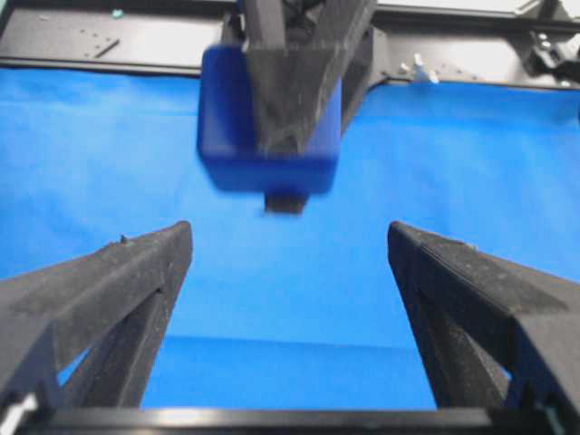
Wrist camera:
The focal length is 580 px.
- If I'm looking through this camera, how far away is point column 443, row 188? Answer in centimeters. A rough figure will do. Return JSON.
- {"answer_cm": 55}
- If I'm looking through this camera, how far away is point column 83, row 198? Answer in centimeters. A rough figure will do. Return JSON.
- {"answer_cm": 53}
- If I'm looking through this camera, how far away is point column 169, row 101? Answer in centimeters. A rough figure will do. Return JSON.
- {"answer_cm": 62}
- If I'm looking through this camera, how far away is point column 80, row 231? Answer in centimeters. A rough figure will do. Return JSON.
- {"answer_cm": 50}
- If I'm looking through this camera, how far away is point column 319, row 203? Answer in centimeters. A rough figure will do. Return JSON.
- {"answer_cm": 53}
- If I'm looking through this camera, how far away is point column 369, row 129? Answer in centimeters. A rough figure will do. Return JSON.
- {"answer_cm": 60}
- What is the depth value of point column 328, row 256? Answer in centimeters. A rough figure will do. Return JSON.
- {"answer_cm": 49}
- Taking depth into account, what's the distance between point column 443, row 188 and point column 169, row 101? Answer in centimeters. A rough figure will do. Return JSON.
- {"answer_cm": 30}
